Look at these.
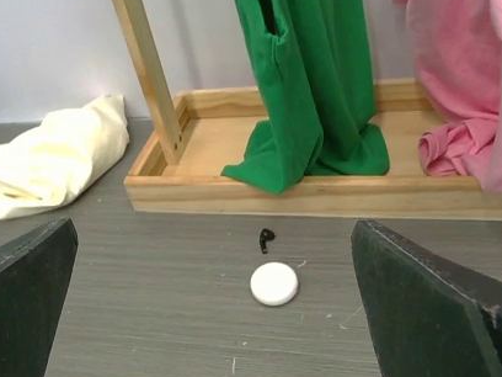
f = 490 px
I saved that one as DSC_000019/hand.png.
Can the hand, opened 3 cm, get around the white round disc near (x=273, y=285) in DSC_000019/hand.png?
Nope.
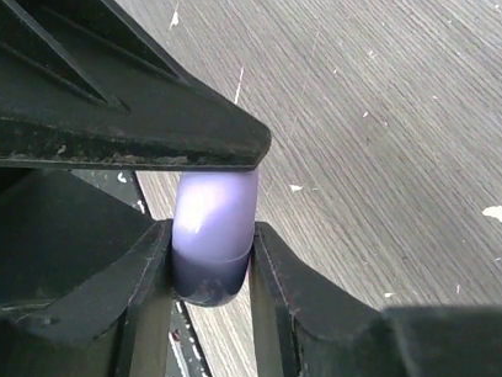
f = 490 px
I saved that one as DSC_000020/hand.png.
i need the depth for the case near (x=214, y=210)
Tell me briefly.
From the viewpoint of this photo, the case near (x=214, y=210) is 11.3 cm away.
